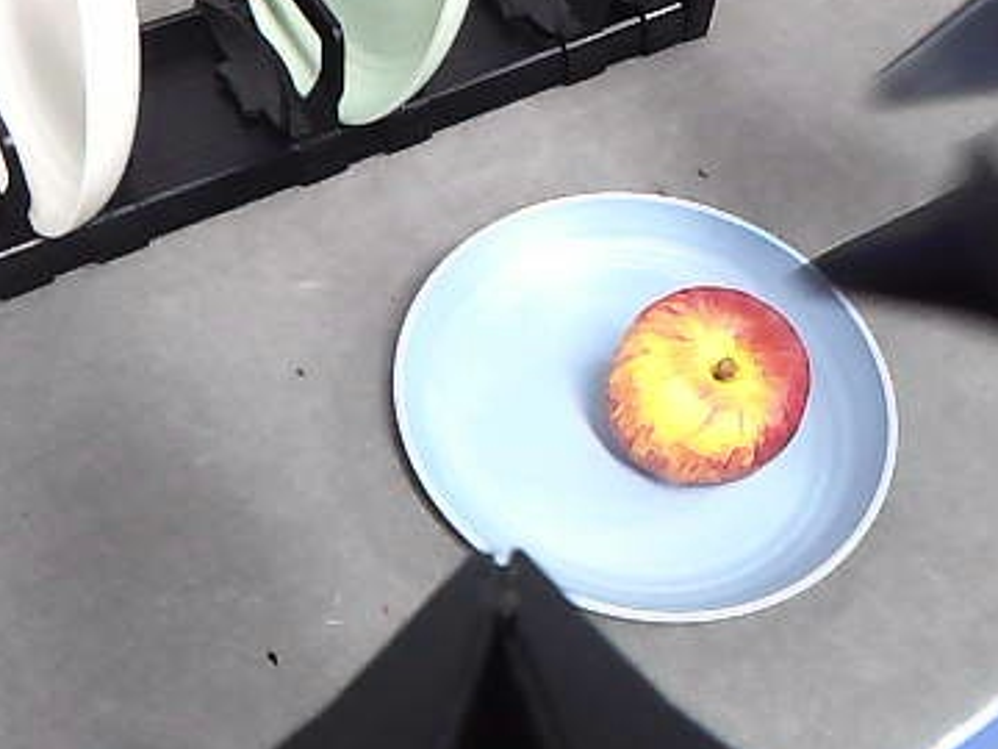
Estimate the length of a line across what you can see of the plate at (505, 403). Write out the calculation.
Real span ~ 20.2 cm
Edges: (426, 280), (868, 529)
Span in the image = sqrt((868 - 426)**2 + (529 - 280)**2) = 507 px
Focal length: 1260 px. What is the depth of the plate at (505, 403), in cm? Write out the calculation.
Distance from the camera = focal length * real span / span in the image = 1260 * 20.2 / 507 = 50.2 cm
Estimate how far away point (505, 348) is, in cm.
52.1
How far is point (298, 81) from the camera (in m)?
0.577
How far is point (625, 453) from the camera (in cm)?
49.6
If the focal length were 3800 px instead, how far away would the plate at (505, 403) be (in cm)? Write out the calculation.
Distance from the camera = focal length * real span / span in the image = 3800 * 20.2 / 507 = 151.4 cm
